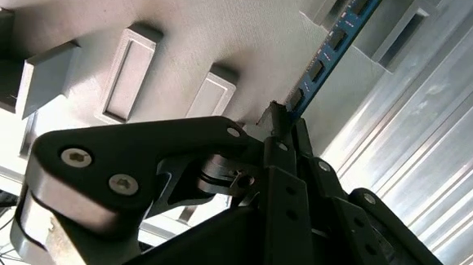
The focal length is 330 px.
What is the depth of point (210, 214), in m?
0.25
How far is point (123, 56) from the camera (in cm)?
17.1
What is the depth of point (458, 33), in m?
0.18
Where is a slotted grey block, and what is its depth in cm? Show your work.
Location: (46, 72)
Edges: (28, 116), (55, 48)
Apparent size = √((55 - 28)² + (116 - 48)²) = 73 px
Physical size ≈ 3.8 cm
Distance = focal length × physical size / apparent size = 330 × 3.8 / 73 = 17.2 cm
